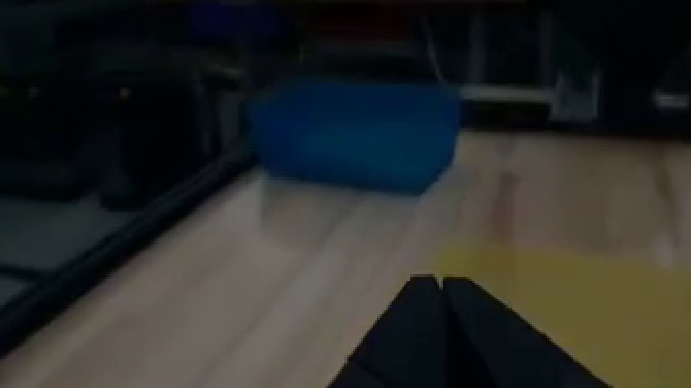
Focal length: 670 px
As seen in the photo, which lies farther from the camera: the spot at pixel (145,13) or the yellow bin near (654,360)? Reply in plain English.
Measured from the camera, the farther of the spot at pixel (145,13) and the yellow bin near (654,360) is the spot at pixel (145,13).
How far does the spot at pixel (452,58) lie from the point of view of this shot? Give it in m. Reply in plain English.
Seen from the camera, the spot at pixel (452,58) lies at a depth of 3.171m.
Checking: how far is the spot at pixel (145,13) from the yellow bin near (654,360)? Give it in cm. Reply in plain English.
The distance of the spot at pixel (145,13) from the yellow bin near (654,360) is about 389.3cm.
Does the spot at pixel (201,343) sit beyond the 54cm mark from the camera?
No.
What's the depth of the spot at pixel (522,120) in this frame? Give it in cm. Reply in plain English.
The spot at pixel (522,120) has a depth from the camera of 73.0cm.
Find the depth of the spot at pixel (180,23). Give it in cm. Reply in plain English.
The distance between the lens and the spot at pixel (180,23) is 380.6cm.
